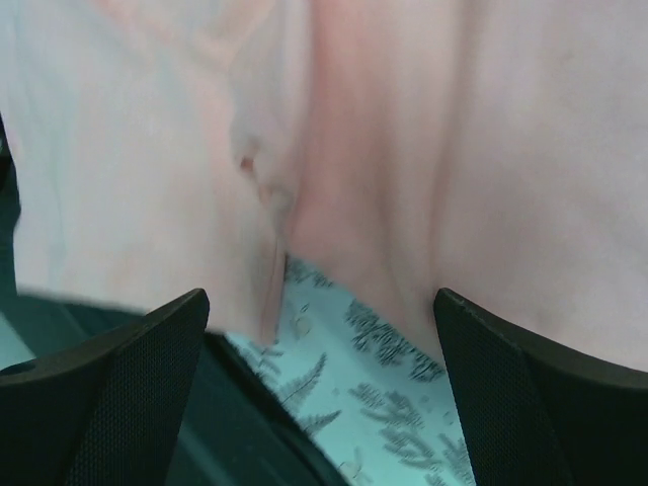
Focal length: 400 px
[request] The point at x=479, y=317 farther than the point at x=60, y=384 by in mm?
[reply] 45
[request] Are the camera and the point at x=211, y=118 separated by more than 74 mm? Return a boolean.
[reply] true
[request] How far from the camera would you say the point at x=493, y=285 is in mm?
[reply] 142
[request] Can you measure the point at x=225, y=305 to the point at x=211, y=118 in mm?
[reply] 84
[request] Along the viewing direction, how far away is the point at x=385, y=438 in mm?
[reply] 174
